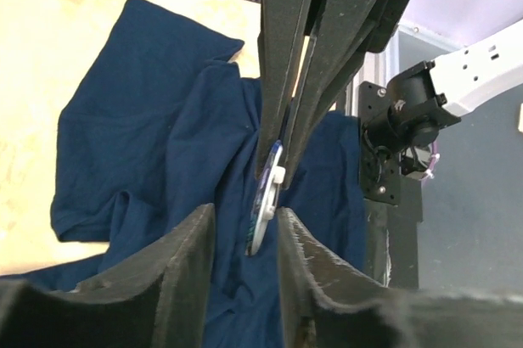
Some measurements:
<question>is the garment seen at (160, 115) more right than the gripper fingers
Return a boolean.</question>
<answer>false</answer>
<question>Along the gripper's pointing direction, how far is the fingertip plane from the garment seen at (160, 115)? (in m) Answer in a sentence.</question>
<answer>Along where the gripper points, the separation between its tips and the garment seen at (160, 115) is 0.257 m.</answer>
